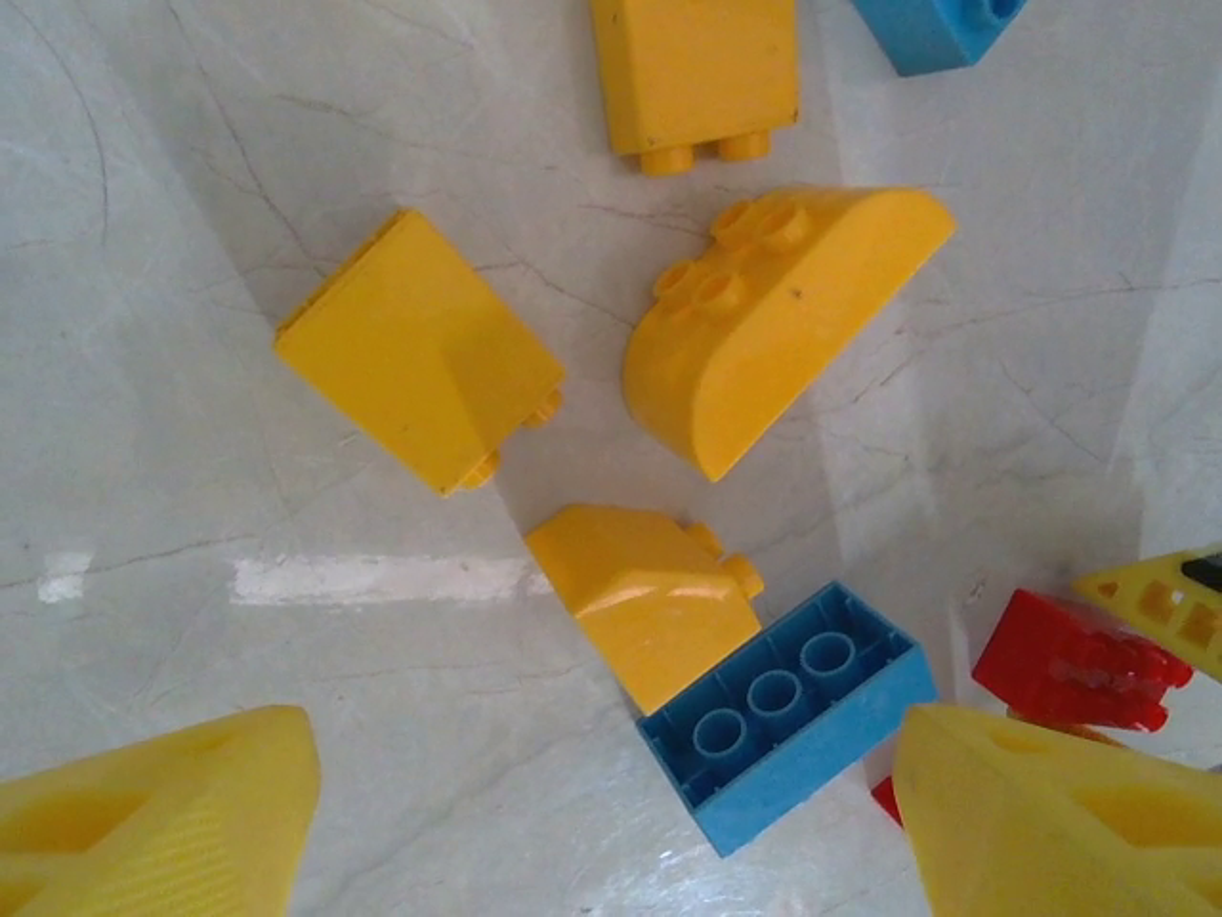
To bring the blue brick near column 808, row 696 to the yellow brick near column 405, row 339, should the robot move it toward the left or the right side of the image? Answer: left
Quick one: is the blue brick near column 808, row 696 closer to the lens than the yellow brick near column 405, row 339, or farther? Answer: farther
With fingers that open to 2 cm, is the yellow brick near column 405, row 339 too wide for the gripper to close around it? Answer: yes
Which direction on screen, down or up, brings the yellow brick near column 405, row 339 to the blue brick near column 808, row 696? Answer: down
